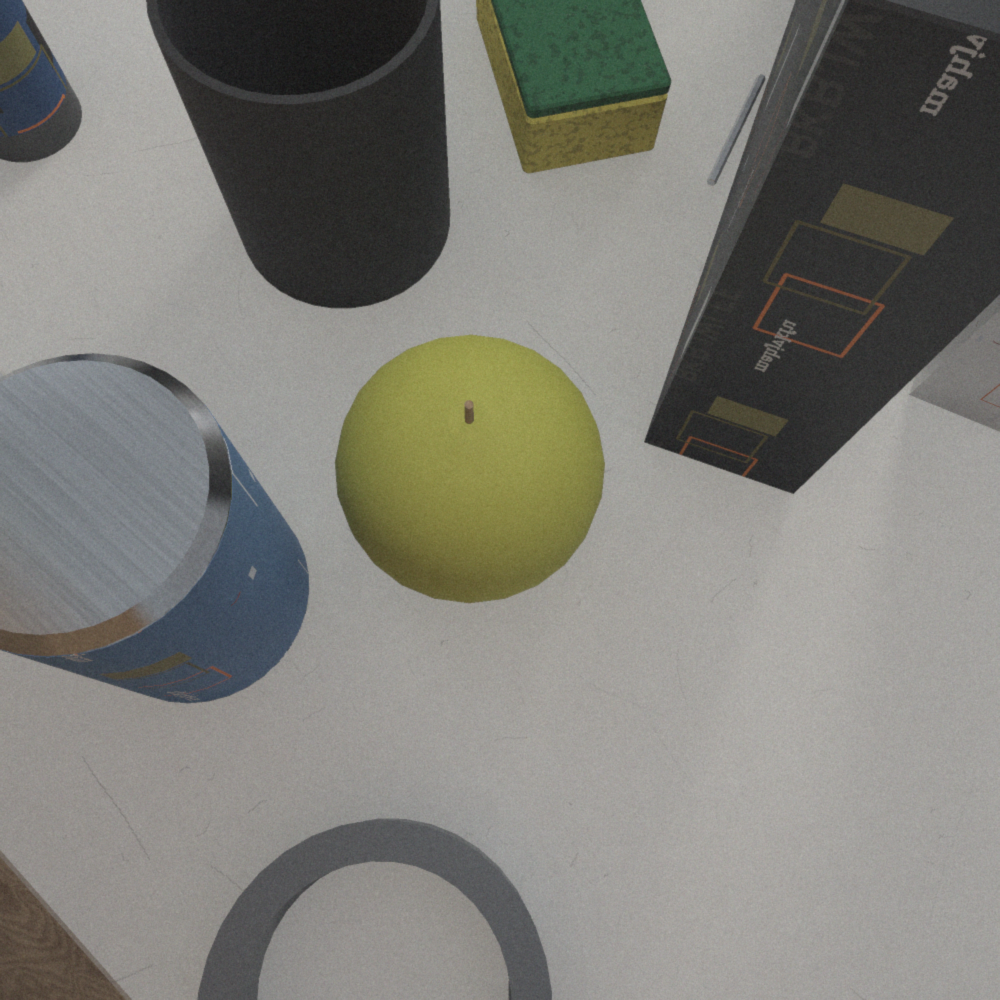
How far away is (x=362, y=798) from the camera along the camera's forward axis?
0.288 meters

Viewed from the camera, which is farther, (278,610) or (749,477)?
(749,477)

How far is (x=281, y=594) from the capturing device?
0.267 m

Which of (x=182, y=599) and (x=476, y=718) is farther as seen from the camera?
(x=476, y=718)

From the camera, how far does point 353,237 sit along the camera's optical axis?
303 millimetres

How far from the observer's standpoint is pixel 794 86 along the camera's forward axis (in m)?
0.203

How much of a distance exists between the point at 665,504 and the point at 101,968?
235mm

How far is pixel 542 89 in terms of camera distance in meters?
0.333

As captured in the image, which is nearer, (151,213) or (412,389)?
(412,389)

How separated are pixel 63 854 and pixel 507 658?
0.153m

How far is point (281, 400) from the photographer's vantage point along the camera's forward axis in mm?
332

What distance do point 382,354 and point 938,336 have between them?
0.639 ft

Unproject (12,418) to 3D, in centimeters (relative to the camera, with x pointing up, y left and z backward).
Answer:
(1.9, 11.4, -20.9)

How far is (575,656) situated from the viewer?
304 millimetres

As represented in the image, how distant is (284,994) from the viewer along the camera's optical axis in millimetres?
270

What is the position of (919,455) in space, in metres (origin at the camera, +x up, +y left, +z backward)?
(0.016, -0.155, -0.331)

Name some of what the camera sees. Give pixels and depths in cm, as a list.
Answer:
- can (138, 535): 20.1 cm

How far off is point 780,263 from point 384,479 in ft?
0.383
